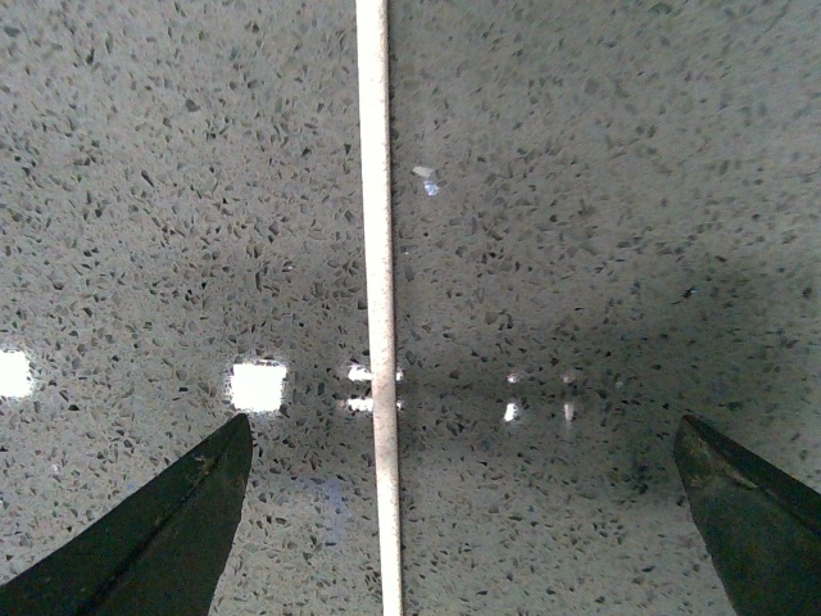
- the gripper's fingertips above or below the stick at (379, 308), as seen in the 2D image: Below
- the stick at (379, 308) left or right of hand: Left
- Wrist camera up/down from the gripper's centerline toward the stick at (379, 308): Up
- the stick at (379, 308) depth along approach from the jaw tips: 30 millimeters
